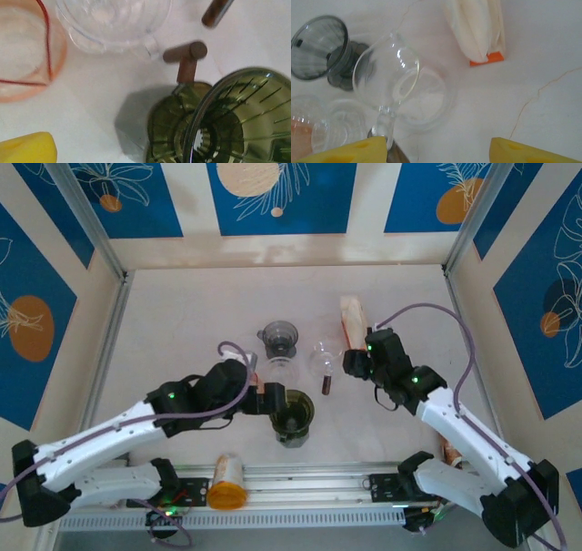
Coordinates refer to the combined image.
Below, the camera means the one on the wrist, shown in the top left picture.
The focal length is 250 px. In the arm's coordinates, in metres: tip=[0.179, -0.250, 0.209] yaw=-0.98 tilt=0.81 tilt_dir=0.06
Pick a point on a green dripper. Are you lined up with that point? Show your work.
Green dripper: at (248, 134)
Spot straight below the gripper: (91, 123)
Error right in the image ≈ 0.102 m
Error up in the image ≈ -0.007 m
Image right, in the arm's axes = (cos(yaw), sin(yaw)) = (cos(-0.98), sin(-0.98)) = (0.557, -0.830)
Image up, in the arm's axes = (-sin(yaw), cos(yaw)) = (0.830, 0.557)
Move = error right × image right + error up × image up = 0.102 × (0.557, -0.830) + (-0.007) × (0.830, 0.557) = (0.051, -0.089) m
New position = tip + move = (0.179, -0.250) + (0.051, -0.089) = (0.230, -0.339) m
Distance to move = √(0.051² + (-0.089)²) = 0.103 m
Lined up (within 0.02 m)? 0.103 ≥ 0.02, so no
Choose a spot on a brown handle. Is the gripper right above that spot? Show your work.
Brown handle: at (185, 56)
Spot straight below the gripper: (91, 123)
Error right in the image ≈ 0.070 m
Error up in the image ≈ 0.063 m
Image right, in the arm's axes = (cos(yaw), sin(yaw)) = (cos(-0.98), sin(-0.98)) = (0.557, -0.830)
Image up, in the arm's axes = (-sin(yaw), cos(yaw)) = (0.830, 0.557)
Move = error right × image right + error up × image up = 0.070 × (0.557, -0.830) + 0.063 × (0.830, 0.557) = (0.091, -0.023) m
New position = tip + move = (0.179, -0.250) + (0.091, -0.023) = (0.270, -0.273) m
Distance to move = √(0.091² + (-0.023)²) = 0.094 m
Lined up (within 0.02 m)? 0.094 ≥ 0.02, so no
